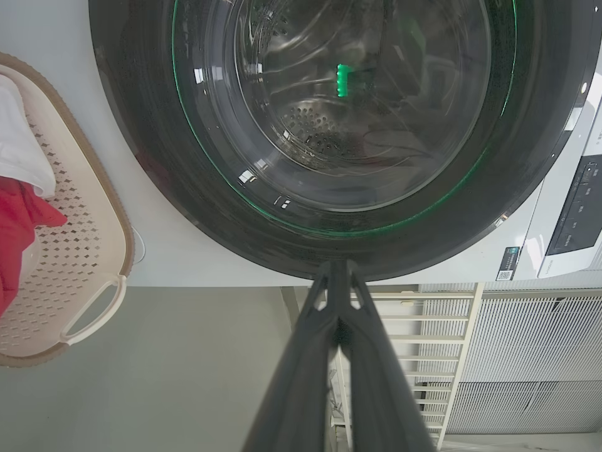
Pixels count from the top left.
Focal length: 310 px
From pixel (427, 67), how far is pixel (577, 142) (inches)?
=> 9.0
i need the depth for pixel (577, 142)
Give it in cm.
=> 35.9
